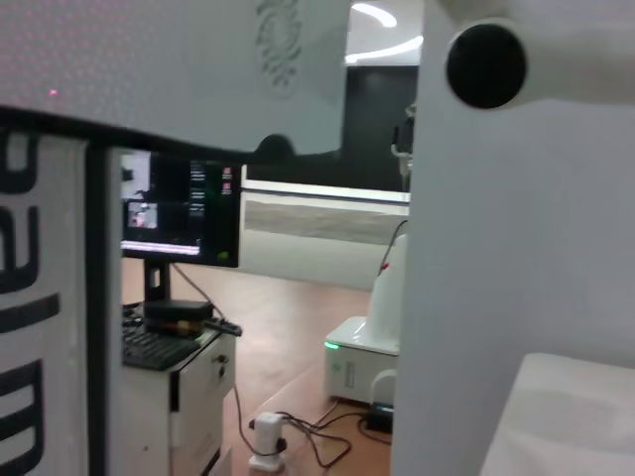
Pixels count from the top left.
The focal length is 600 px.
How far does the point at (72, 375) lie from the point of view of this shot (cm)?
37.3
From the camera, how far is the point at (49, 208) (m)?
0.340
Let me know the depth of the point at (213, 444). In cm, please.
145.9
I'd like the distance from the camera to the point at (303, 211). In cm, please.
631.7
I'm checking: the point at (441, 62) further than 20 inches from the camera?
yes
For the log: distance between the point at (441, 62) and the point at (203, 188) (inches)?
27.1
